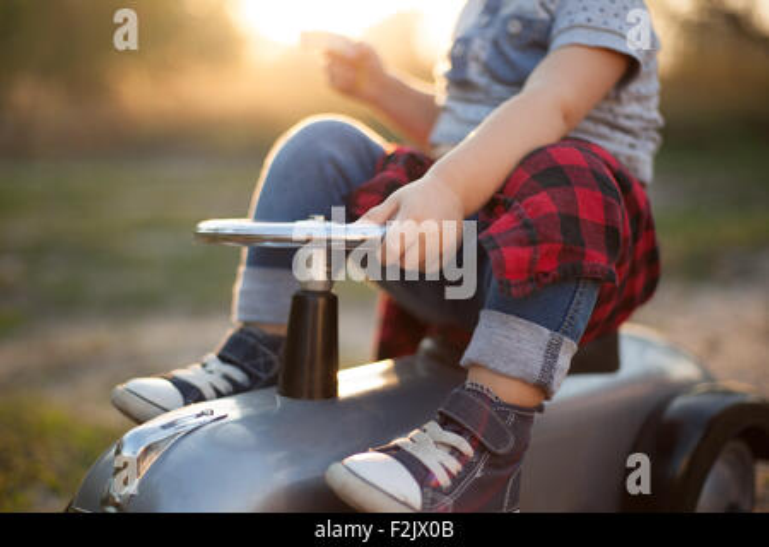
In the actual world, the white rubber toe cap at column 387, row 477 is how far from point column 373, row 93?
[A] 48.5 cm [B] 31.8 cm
[A]
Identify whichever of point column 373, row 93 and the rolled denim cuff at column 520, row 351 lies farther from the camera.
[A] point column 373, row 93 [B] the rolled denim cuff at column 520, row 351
[A]
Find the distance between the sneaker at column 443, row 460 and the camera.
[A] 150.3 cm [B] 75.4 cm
[B]
